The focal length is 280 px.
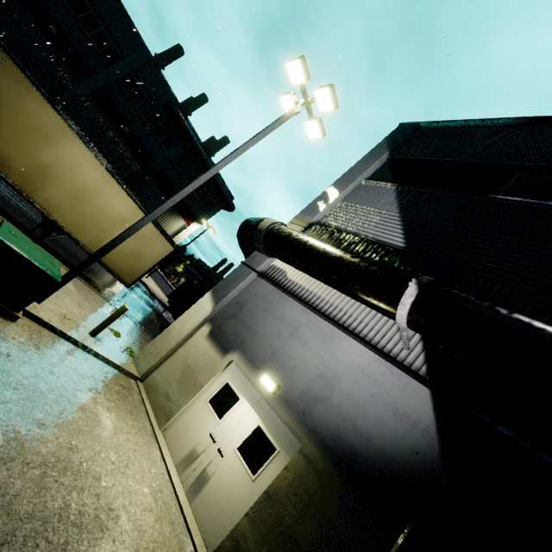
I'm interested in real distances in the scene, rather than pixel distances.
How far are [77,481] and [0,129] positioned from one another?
10084 millimetres

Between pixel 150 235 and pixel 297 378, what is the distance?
9.02m

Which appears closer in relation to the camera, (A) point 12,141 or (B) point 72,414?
(B) point 72,414

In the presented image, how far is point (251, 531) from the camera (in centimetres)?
496

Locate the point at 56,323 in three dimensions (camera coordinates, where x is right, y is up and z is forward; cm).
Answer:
(-540, -116, 679)

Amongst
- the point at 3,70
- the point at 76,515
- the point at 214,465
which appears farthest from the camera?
the point at 3,70

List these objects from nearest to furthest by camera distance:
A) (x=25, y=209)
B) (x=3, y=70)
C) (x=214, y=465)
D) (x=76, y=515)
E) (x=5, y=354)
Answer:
(x=76, y=515), (x=5, y=354), (x=214, y=465), (x=3, y=70), (x=25, y=209)

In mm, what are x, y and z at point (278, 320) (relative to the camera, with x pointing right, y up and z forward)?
(63, -1296, 8055)

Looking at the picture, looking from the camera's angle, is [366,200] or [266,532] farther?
[366,200]

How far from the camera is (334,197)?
10.9 metres

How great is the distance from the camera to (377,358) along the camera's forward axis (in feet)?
20.2

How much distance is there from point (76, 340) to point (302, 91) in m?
9.86

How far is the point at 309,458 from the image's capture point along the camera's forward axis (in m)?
5.38

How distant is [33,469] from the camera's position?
363 cm

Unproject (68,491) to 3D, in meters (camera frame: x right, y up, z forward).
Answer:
(-2.86, -2.97, 3.80)

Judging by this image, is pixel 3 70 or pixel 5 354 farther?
pixel 3 70

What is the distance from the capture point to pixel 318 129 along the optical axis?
958cm

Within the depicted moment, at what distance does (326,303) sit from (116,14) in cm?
3233

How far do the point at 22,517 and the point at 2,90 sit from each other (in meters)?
10.8

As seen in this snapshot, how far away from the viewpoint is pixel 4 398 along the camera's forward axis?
13.4 feet

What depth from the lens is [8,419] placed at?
12.7ft

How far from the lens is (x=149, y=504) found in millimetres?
4883

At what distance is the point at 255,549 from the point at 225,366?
3.82 m
